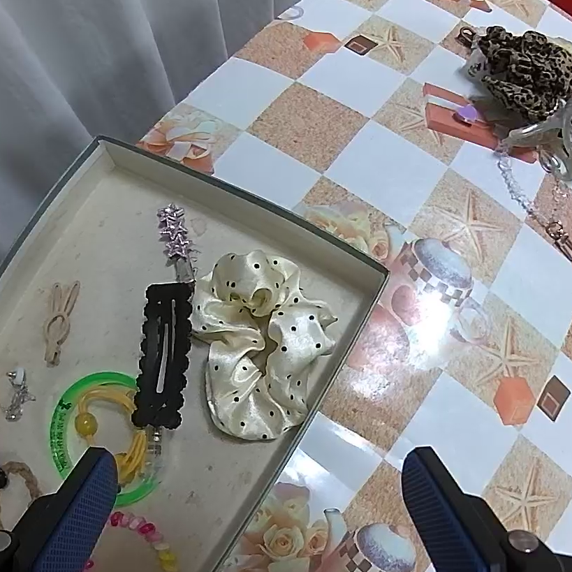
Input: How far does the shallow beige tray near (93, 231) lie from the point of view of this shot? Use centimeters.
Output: 27.1 centimeters.
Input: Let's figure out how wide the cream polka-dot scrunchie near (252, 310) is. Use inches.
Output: 2.4 inches.
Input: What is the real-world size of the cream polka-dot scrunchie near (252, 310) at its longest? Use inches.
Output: 3.7 inches.
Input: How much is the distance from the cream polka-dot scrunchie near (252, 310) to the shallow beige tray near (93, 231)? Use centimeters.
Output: 13.6 centimeters.
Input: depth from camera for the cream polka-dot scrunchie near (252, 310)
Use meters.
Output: 0.217 meters.
